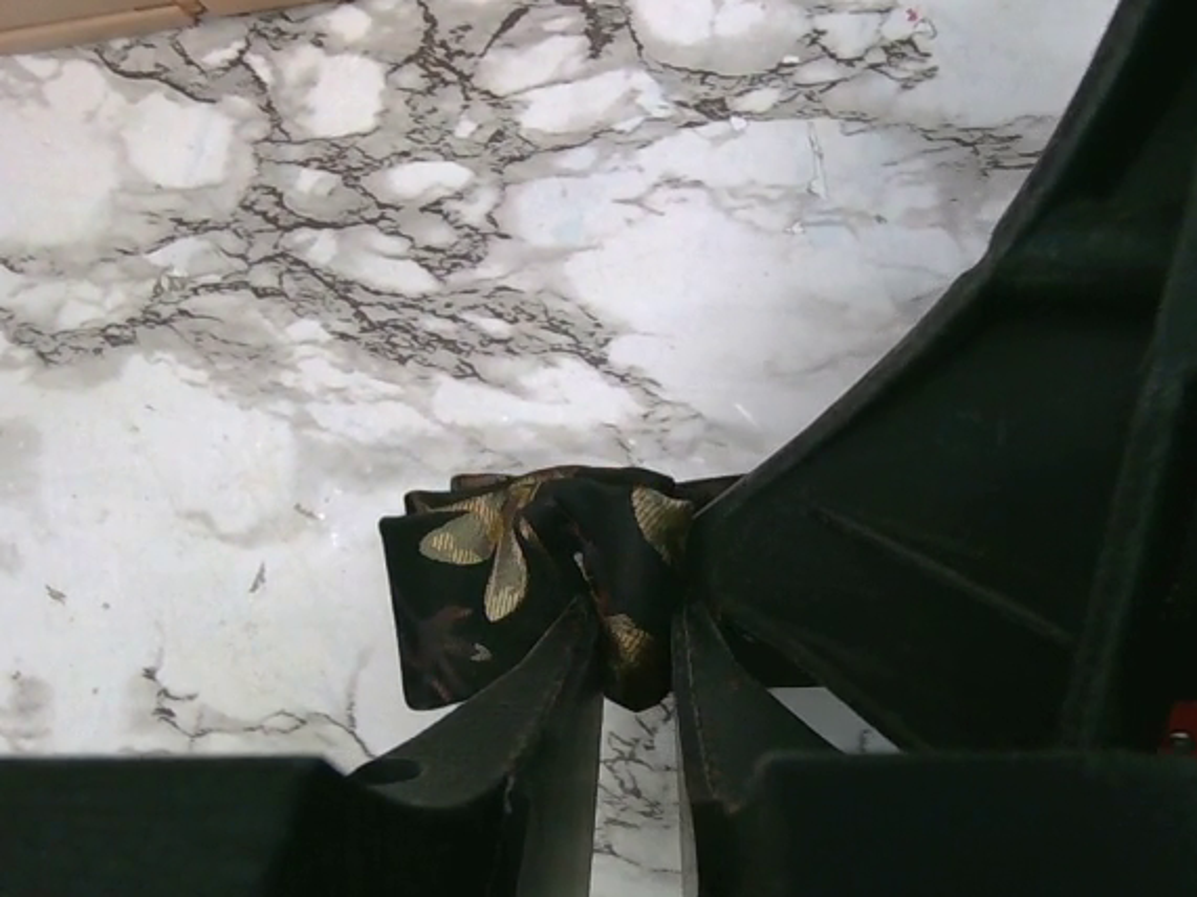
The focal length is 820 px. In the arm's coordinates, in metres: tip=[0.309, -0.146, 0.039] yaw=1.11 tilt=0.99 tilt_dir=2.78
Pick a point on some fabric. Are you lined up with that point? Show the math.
Fabric: at (491, 556)
Spot straight below the gripper: (640, 617)
Gap right in the picture ≈ -0.025 m
Gap up in the picture ≈ 0.011 m
Picture right, in the arm's axes = (cos(yaw), sin(yaw)) = (cos(1.11), sin(1.11)) = (0.445, 0.896)
Picture up, in the arm's axes = (-sin(yaw), cos(yaw)) = (-0.896, 0.445)
Move = gap right · picture right + gap up · picture up = -0.025 · (0.445, 0.896) + 0.011 · (-0.896, 0.445) = (-0.021, -0.018) m
New position = tip + move = (0.309, -0.146) + (-0.021, -0.018) = (0.288, -0.164) m
Length of the move = √((-0.021)² + (-0.018)²) = 0.028 m
Lined up (within 0.02 m)? 0.028 ≥ 0.02, so no
